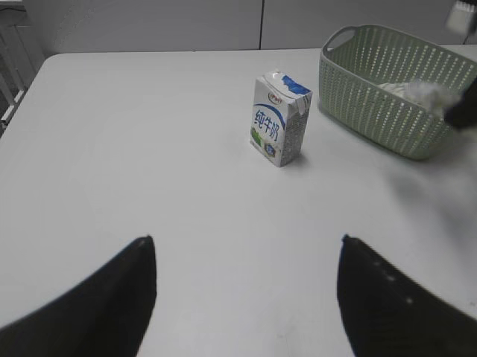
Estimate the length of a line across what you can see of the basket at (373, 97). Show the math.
Actual span ≈ 17.0 cm
Edges: (367, 138), (410, 35)
Apparent span = √((410 - 367)² + (138 - 35)²) = 112 px
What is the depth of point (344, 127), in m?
0.554
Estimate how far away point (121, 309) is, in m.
0.090
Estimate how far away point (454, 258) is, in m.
0.402
